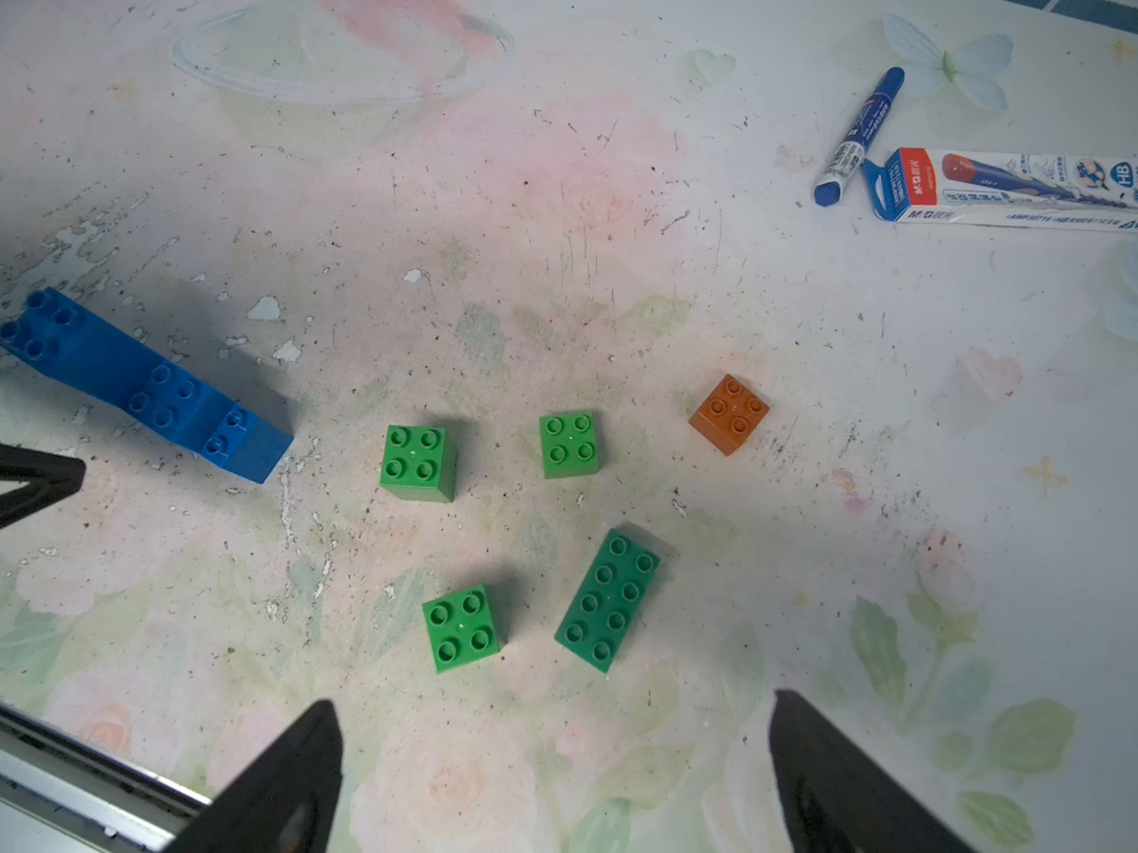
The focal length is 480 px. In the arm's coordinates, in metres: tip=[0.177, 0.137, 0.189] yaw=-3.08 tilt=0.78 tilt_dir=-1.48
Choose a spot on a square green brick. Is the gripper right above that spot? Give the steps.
Square green brick: pixel (459, 617)
Where the gripper would land: (553, 645)
Offset right in the image ≈ -0.046 m
Offset up in the image ≈ 0.014 m
Image right, in the arm's axes = (cos(yaw), sin(yaw)) = (cos(-3.08), sin(-3.08)) = (-0.998, -0.062)
Image up, in the arm's axes = (-sin(yaw), cos(yaw)) = (0.062, -0.998)
Move = offset right · image right + offset up · image up = -0.046 · (-0.998, -0.062) + 0.014 · (0.062, -0.998) = (0.047, -0.011) m
Target = tip + move = (0.177, 0.137) + (0.047, -0.011) = (0.224, 0.126) m
Distance to move = √(0.047² + (-0.011)²) = 0.048 m
Lined up (within 0.02 m)? 0.048 ≥ 0.02, so no
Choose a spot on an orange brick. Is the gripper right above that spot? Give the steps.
Orange brick: pixel (729, 416)
Where the gripper would land: (553, 645)
Offset right in the image ≈ 0.103 m
Offset up in the image ≈ 0.119 m
Image right, in the arm's axes = (cos(yaw), sin(yaw)) = (cos(-3.08), sin(-3.08)) = (-0.998, -0.062)
Image up, in the arm's axes = (-sin(yaw), cos(yaw)) = (0.062, -0.998)
Move = offset right · image right + offset up · image up = 0.103 · (-0.998, -0.062) + 0.119 · (0.062, -0.998) = (-0.095, -0.125) m
Target = tip + move = (0.177, 0.137) + (-0.095, -0.125) = (0.082, 0.012) m
Distance to move = √((-0.095)² + (-0.125)²) = 0.157 m
Lined up (within 0.02 m)? 0.157 ≥ 0.02, so no
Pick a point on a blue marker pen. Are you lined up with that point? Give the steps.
Blue marker pen: pixel (875, 108)
Where the gripper would land: (553, 645)
Offset right in the image ≈ 0.228 m
Offset up in the image ≈ 0.337 m
Image right, in the arm's axes = (cos(yaw), sin(yaw)) = (cos(-3.08), sin(-3.08)) = (-0.998, -0.062)
Image up, in the arm's axes = (-sin(yaw), cos(yaw)) = (0.062, -0.998)
Move = offset right · image right + offset up · image up = 0.228 · (-0.998, -0.062) + 0.337 · (0.062, -0.998) = (-0.207, -0.350) m
Target = tip + move = (0.177, 0.137) + (-0.207, -0.350) = (-0.030, -0.213) m
Distance to move = √((-0.207)² + (-0.350)²) = 0.407 m
Lined up (within 0.02 m)? 0.407 ≥ 0.02, so no
